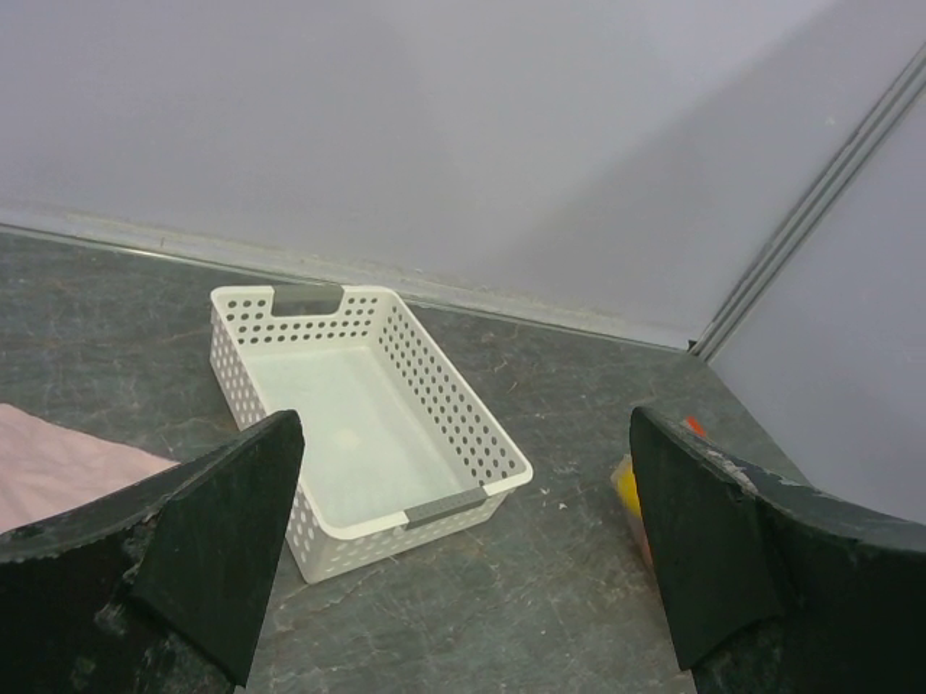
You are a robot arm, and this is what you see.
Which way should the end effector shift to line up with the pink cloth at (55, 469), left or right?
Left.

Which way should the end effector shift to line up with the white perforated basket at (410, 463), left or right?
Left.

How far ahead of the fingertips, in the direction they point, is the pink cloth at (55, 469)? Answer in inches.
4.6 inches.

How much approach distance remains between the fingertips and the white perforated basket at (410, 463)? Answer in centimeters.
19.4 centimeters.

